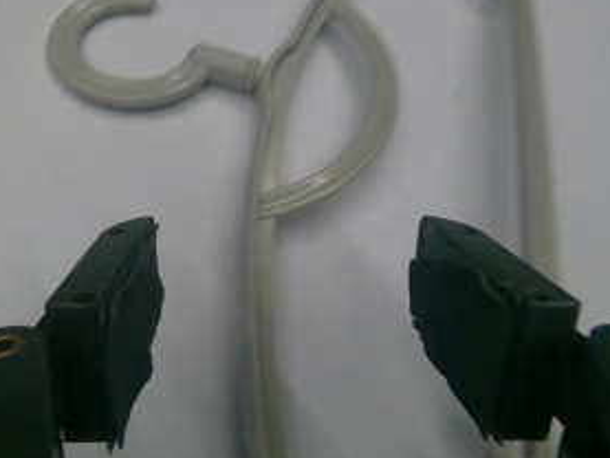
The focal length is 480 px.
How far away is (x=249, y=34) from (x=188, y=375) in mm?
141

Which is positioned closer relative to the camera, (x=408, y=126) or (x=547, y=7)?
(x=408, y=126)

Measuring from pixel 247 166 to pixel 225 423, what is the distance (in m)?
0.085

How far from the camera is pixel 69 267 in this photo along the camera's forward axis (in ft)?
0.444

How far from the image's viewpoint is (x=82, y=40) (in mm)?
175

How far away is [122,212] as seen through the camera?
0.486ft

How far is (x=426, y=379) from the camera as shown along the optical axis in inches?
5.97

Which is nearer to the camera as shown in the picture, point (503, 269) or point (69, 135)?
point (503, 269)

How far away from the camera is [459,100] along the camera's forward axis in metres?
0.214

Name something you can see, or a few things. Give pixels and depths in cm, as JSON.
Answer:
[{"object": "straight bar", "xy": [536, 144], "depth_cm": 21.3}]

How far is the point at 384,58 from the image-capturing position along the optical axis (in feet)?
0.697

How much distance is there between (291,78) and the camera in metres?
0.193

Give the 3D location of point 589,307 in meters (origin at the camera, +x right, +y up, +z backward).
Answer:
(0.098, -0.027, -0.181)

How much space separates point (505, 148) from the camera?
0.207 metres

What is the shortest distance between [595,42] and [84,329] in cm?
28.4

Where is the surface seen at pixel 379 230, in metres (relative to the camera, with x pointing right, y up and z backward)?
(0.025, 0.000, -0.172)

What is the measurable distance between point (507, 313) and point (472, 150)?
138mm

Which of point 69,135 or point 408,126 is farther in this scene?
point 408,126
